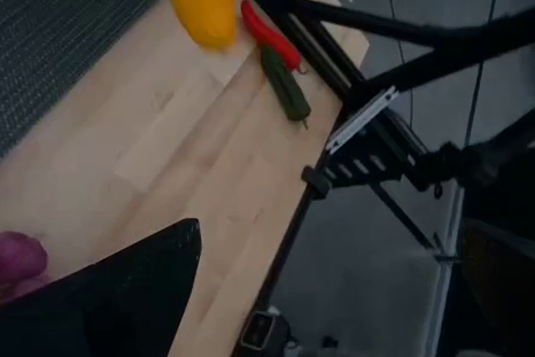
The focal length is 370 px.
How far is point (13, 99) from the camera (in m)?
0.353
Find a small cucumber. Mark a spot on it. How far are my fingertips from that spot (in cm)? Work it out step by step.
Where the fingertips would meet: pixel (334, 237), depth: about 11.0 cm
Small cucumber: pixel (286, 86), depth: about 57.1 cm
Forward = object depth - fingertip depth = 57.1 - 11.0 = 46.1 cm
Right of the fingertips: about -3.1 cm
Down from the fingertips: about -15.0 cm
Total distance = sqrt(forward^2 + right^2 + down^2) = sqrt(46.1^2 + (-3.1)^2 + (-15.0)^2) = 48.6 cm
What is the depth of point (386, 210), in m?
2.207
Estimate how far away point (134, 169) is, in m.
0.420
